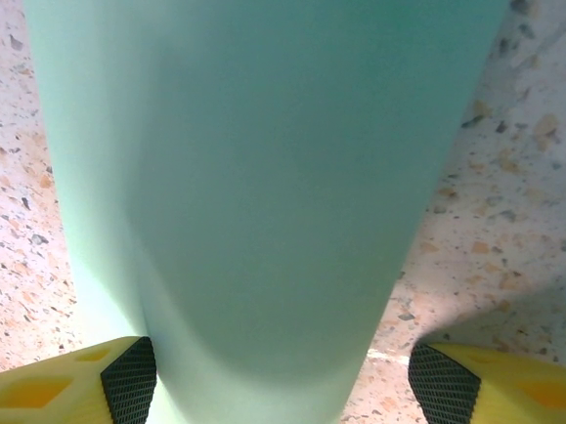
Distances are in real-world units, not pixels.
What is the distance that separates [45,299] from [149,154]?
0.077m

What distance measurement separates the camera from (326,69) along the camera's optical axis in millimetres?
64

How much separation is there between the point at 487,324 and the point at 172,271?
2.90 inches

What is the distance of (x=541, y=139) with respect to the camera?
6.1 centimetres

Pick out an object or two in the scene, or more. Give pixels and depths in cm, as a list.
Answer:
- paper [262, 170]: 7.6 cm

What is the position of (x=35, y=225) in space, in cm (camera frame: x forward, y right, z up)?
(10.8, -7.0, -0.4)

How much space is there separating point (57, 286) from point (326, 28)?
0.110 metres

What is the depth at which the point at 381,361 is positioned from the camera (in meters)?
0.094

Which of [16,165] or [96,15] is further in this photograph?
[16,165]

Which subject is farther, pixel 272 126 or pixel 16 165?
pixel 16 165

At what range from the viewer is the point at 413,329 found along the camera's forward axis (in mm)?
86

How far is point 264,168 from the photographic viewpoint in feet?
0.250

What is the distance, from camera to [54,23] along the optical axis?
75 millimetres

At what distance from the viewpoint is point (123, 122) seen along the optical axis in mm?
80

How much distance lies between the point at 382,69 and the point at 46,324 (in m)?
0.136

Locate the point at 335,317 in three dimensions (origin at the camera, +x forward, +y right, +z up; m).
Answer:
(0.090, 0.012, -0.025)

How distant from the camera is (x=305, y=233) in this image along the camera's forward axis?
80 millimetres
